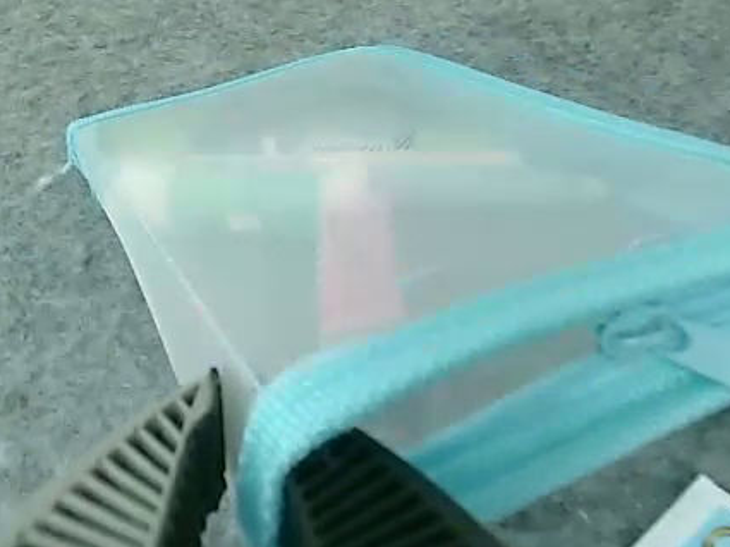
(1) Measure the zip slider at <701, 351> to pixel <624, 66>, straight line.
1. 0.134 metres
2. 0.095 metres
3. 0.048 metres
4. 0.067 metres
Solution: 1. 0.134 metres
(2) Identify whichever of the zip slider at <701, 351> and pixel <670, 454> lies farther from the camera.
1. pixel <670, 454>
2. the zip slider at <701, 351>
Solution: 1. pixel <670, 454>
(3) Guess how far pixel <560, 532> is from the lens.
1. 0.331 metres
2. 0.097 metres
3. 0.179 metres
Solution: 3. 0.179 metres
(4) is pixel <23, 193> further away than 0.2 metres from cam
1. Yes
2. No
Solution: 1. Yes
